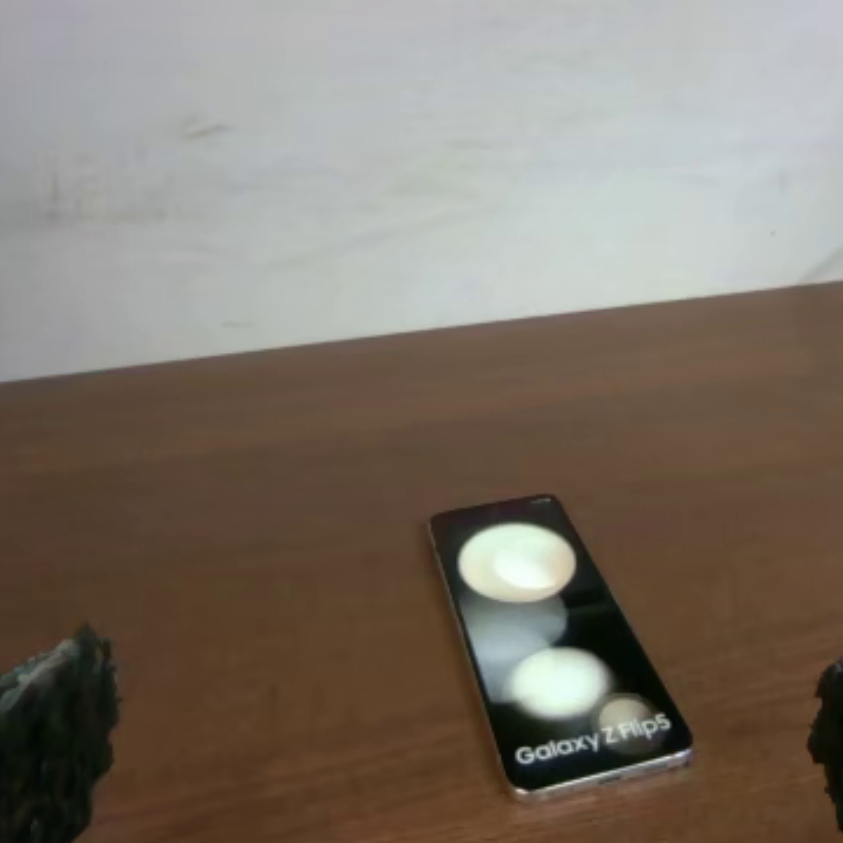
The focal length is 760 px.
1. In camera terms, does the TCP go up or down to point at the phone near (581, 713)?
Down.
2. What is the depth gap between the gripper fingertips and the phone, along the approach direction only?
Approximately 141 mm.
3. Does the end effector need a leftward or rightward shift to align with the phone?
Right.
